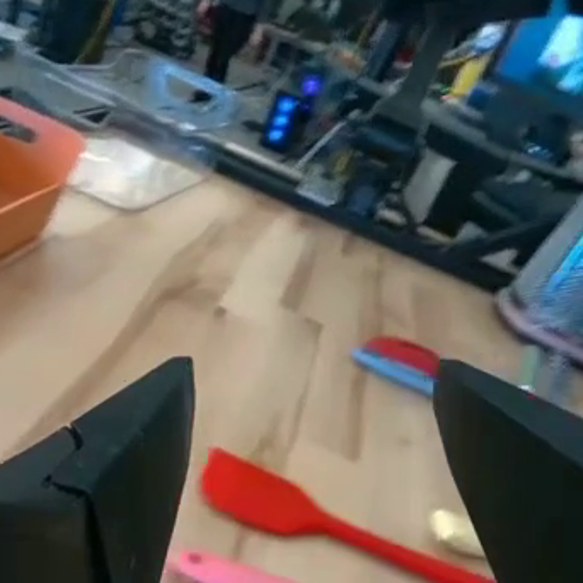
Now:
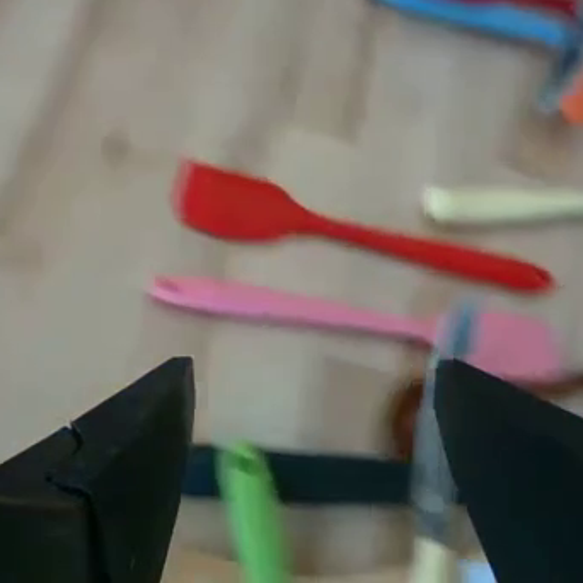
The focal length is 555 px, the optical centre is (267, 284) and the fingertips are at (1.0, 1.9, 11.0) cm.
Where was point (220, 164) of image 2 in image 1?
[242, 456]
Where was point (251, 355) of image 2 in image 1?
out of view
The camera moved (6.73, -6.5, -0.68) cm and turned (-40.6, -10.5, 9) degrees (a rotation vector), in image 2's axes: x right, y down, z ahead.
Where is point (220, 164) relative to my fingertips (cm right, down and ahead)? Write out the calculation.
Match in image 1: (242, 456)
Lens distortion: small
Corrected for the turn = (242, 456) rotated by (40.6, 10.5, -9) degrees = (345, 37)
Parallax in y = 37 - 164 = -127 px
Pixels from centre = 37 - 284 = -247 px
Depth = (focal length * move down - pixels from centre * move ahead) / parallax = (555 * (-6.5) - (-247) * (-0.68)) / (-127) = (-3607.5 - 167.96) / (-127) = -3775.46 / (-127) = 29.7 cm
Right of the camera = (x - centre x) * depth / focal length = (220 - 267) * 29.7 / 555 = -2.5 cm
Down from the camera = (y - centre y) * depth / focal length = (164 - 284) * 29.7 / 555 = -6.4 cm
Offset = (right, down, depth) - fingertips = (-2.5, -6.4, 29.7) - (1.0, 1.9, 11.0) = (-3.5, -8.3, 18.7) cm
Between the fingers? no
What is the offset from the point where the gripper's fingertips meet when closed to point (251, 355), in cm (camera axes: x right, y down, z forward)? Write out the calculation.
Match in image 1: out of view, so can't triangulate
Depth ≈ 26.8 cm
Right of the camera = (x - centre x) * depth / focal length = (251 - 267) * 26.8 / 555 = -0.8 cm
Down from the camera = (y - centre y) * depth / focal length = (355 - 284) * 26.8 / 555 = 3.4 cm
Offset = (right, down, depth) - fingertips = (-0.8, 3.4, 26.8) - (1.0, 1.9, 11.0) = (-1.8, 1.5, 15.8) cm
Between the fingers? no
